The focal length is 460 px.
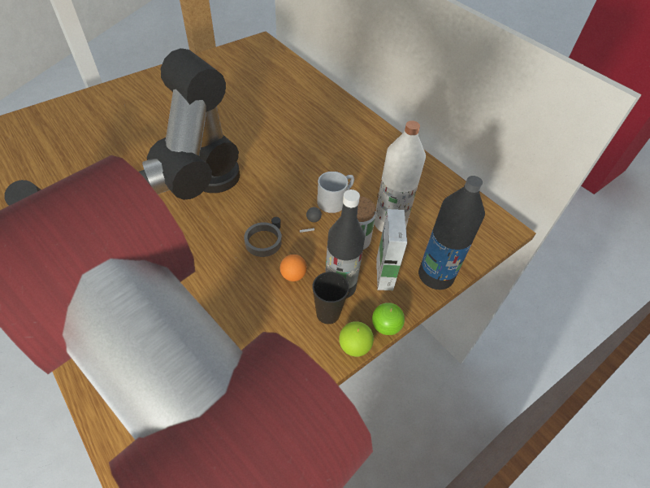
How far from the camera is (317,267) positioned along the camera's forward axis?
3.628ft

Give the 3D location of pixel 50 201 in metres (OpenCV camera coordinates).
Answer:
(-0.165, -0.026, 0.274)

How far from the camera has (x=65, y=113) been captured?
4.714 feet

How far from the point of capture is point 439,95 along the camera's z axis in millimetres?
1330

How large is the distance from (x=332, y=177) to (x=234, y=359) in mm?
989

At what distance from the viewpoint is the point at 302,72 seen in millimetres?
1642

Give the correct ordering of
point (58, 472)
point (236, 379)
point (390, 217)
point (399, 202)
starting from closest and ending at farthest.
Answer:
point (236, 379) < point (390, 217) < point (399, 202) < point (58, 472)

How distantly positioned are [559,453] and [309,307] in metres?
1.306

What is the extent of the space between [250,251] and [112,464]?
88.9 centimetres

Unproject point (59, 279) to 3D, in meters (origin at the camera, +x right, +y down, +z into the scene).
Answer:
(-0.150, 0.020, 0.258)

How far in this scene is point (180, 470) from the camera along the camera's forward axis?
218 mm

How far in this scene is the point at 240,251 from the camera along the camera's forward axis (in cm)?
112.7

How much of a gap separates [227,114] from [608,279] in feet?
6.415

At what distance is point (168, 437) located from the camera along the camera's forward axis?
23.4 cm

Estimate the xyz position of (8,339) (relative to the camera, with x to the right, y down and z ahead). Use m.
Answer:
(-1.320, 0.398, 1.900)

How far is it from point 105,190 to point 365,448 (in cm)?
21.9

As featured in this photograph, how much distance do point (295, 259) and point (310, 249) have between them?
0.106 metres

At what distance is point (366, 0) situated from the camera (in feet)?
4.541

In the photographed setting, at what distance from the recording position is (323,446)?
23.9cm

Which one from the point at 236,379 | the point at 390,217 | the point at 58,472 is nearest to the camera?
the point at 236,379

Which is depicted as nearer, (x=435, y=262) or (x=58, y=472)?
(x=435, y=262)

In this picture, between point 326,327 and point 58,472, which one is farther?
point 58,472

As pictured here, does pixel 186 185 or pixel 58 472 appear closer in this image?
pixel 186 185
